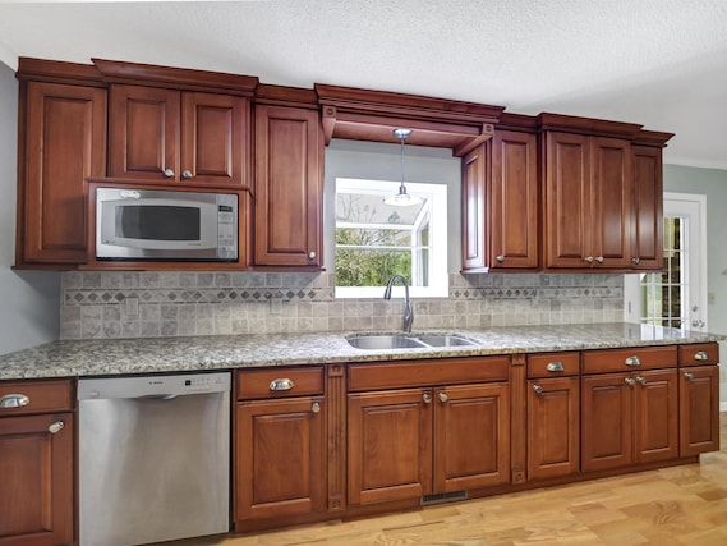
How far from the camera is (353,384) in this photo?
1950mm

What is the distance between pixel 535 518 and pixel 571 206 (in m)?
1.93

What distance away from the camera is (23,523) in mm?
1623

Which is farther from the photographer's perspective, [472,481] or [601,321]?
[601,321]

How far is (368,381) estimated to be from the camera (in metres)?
1.97

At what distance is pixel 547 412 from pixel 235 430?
5.59 feet

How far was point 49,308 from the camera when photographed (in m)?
2.16

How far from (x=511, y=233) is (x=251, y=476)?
6.96 ft

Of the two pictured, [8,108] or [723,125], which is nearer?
[8,108]

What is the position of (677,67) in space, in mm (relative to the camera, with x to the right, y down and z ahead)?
(1646, -1077, 2046)

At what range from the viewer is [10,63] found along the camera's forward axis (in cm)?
189

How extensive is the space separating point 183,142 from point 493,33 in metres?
1.63

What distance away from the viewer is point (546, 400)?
87.5 inches

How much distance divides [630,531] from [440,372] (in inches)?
46.8

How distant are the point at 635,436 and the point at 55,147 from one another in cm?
368

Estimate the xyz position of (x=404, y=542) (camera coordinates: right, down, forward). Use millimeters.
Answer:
(193, 1277, 1837)

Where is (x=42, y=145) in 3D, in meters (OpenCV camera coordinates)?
(-1.64, -0.65, 1.97)

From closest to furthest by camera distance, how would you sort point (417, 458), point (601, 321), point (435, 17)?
point (435, 17)
point (417, 458)
point (601, 321)

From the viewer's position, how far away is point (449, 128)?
2474 mm

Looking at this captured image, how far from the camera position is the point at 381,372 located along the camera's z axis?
1.98 meters

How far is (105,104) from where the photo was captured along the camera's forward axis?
2.03 m

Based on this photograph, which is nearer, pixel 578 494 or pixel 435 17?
pixel 435 17

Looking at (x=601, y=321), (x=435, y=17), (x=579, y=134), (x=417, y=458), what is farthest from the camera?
(x=601, y=321)
